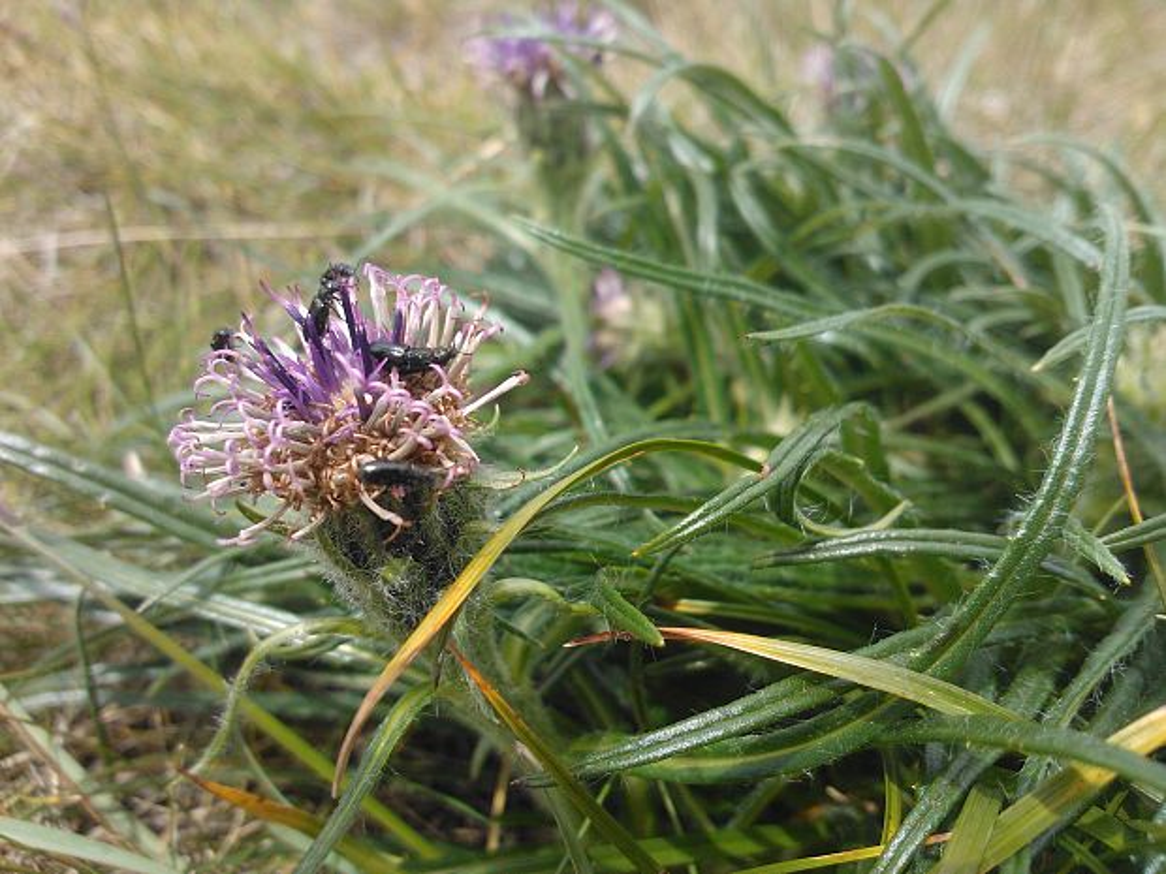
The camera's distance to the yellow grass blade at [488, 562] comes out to 13.9 centimeters.
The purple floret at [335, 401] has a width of 3.0 centimeters.
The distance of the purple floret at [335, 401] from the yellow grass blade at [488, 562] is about 1.9 centimeters.
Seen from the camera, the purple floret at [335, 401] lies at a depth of 14.2 centimeters.
